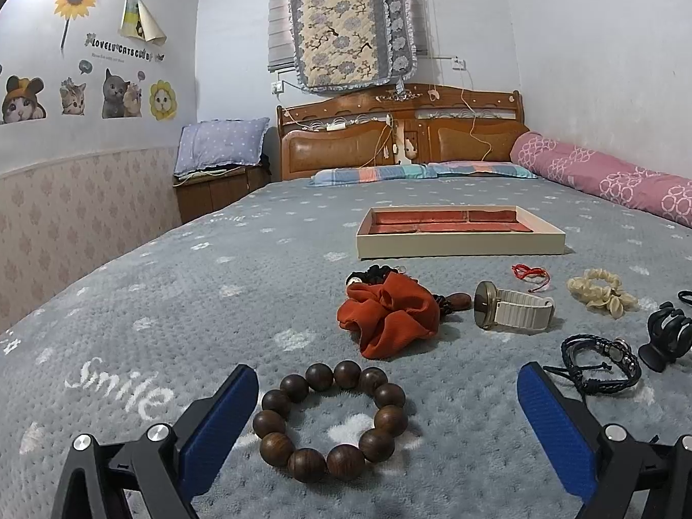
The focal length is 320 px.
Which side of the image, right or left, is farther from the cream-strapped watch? left
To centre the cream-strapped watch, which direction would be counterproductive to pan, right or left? left
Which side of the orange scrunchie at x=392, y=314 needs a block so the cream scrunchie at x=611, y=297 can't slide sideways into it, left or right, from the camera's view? right
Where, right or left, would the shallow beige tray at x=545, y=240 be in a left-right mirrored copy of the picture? left
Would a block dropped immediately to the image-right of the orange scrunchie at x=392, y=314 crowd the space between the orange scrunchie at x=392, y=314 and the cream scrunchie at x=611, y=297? yes
